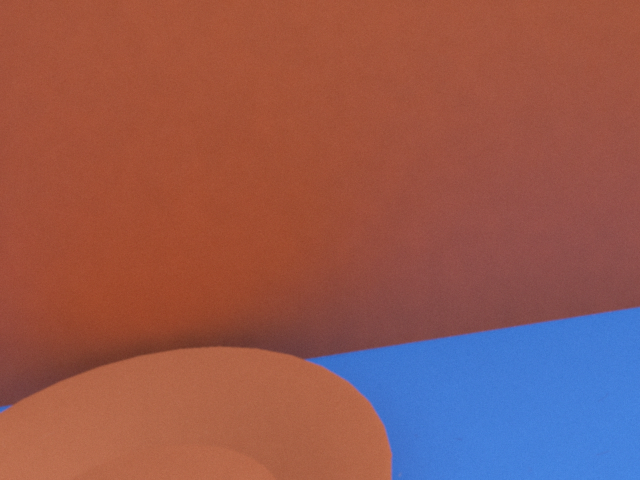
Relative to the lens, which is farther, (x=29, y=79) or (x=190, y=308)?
(x=190, y=308)

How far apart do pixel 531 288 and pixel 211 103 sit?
0.140 m

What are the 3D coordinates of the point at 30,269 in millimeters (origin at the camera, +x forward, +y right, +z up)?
(686, -110, -11)

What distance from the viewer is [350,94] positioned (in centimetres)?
63.8

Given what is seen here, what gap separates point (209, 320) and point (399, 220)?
8.6 cm

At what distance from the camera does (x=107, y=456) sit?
0.669 m

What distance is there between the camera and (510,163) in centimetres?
64.9

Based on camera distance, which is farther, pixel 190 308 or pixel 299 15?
pixel 190 308

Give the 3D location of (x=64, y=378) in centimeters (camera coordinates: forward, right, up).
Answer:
(71.3, -10.1, -5.5)

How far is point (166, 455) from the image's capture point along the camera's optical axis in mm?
662

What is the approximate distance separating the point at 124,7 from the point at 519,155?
0.149m

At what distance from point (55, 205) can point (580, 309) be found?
7.89 inches

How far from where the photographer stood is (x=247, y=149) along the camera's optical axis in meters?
0.652

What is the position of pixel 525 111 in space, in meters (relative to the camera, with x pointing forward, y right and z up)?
(0.637, 0.072, 0.045)

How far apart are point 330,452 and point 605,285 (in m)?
0.127

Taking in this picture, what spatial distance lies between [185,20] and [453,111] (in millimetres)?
99

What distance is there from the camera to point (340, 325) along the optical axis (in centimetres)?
69.1

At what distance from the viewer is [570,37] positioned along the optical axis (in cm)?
62.1

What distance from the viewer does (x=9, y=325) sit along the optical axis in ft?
2.299

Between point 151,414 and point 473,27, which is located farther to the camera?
point 151,414

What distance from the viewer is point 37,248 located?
681 mm
